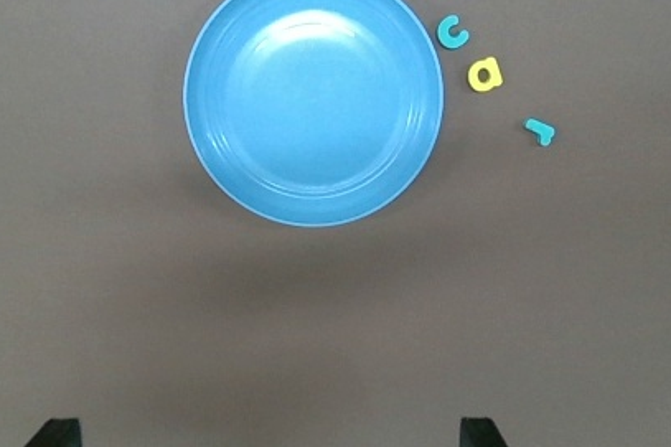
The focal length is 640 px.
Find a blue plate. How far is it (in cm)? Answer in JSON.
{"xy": [314, 84], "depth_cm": 50.3}
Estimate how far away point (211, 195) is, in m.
0.527
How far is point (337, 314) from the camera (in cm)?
55.4
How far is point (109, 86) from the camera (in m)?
0.505
